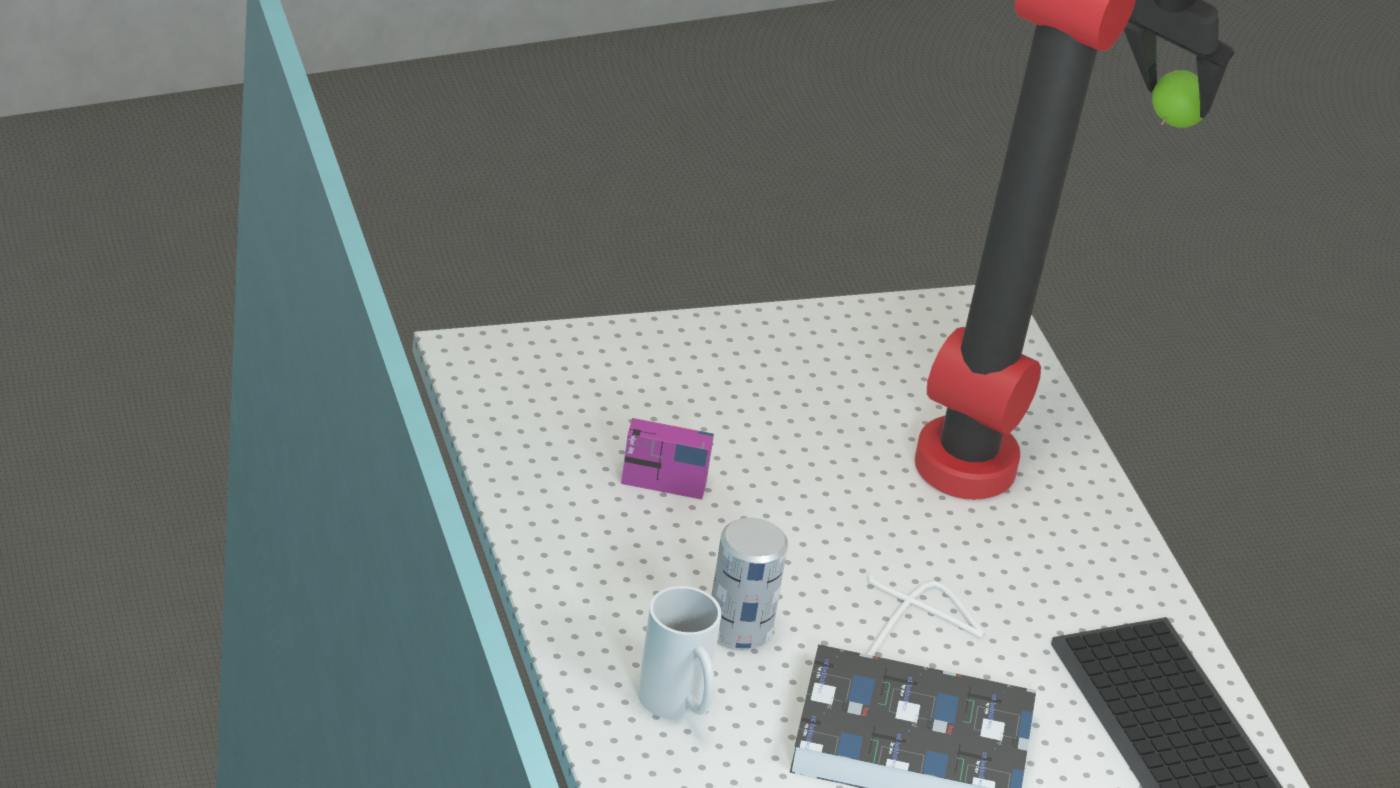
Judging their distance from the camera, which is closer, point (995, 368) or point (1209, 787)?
point (1209, 787)

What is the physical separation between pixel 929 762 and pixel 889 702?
0.085 m

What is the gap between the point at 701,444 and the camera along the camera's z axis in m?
3.430

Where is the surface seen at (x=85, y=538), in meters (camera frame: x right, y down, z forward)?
(-0.863, 0.203, 4.682)

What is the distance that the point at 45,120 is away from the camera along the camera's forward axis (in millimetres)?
5470

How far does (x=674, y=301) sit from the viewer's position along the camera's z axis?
528.2cm

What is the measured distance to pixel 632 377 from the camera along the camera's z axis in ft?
11.862

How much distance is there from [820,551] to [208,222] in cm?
212.8

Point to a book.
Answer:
(910, 725)

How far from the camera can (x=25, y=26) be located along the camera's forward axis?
5376 mm

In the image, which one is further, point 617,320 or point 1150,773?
point 617,320

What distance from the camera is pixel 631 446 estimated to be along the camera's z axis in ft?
11.282

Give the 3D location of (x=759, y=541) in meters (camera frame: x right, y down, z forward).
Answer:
(0.058, 0.143, 3.237)

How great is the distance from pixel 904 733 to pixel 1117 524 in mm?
459

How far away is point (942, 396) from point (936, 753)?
1.517 ft

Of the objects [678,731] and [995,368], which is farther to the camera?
[995,368]

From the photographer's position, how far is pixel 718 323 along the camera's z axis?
3710mm

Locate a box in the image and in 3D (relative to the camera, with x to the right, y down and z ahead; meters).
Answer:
(667, 458), at (-0.034, 0.067, 3.441)

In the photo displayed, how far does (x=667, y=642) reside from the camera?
314.7 centimetres
